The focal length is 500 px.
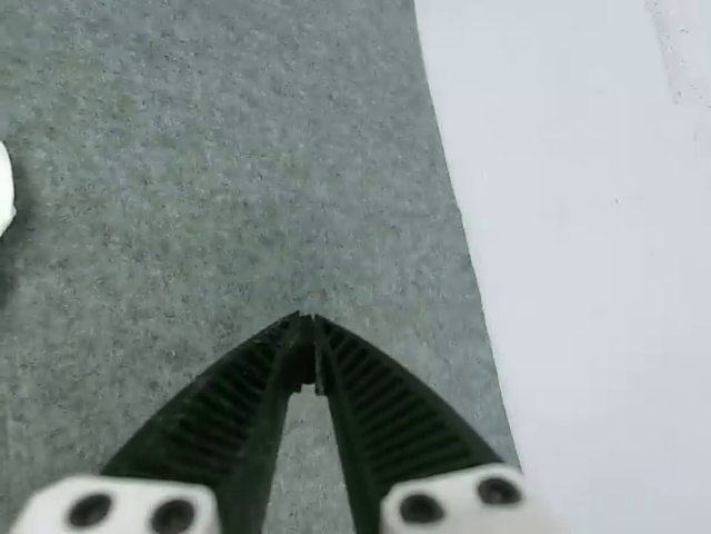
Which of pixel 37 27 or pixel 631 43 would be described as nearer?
pixel 37 27

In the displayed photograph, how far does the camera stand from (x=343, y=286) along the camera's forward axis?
15.78 inches

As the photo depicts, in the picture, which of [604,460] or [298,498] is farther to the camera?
[604,460]

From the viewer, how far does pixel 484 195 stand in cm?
50.8

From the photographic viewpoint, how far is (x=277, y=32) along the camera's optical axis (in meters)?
0.432

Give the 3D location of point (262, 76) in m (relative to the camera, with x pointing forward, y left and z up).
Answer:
(0.410, 0.070, 0.149)

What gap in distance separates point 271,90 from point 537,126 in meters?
0.246

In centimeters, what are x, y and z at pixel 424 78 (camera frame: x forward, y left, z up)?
(54.2, -8.1, 19.5)

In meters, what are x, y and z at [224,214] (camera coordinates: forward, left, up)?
(0.354, 0.087, 0.033)

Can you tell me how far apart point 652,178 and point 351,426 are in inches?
15.96

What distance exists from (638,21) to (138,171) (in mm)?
406

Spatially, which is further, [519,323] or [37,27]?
[519,323]

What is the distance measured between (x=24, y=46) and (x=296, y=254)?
0.699ft

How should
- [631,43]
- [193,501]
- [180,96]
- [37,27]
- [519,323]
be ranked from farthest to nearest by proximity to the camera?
1. [519,323]
2. [631,43]
3. [180,96]
4. [37,27]
5. [193,501]

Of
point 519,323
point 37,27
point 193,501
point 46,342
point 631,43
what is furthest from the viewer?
point 519,323

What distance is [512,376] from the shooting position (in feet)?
1.589

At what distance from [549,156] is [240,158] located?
0.917 feet

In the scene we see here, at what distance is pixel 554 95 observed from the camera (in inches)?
18.18

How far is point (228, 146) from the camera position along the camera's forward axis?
372mm

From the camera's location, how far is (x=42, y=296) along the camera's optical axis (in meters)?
0.274

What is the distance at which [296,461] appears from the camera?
0.338m

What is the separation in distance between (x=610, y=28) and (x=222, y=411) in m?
0.470

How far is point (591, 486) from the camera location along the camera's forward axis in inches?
17.11
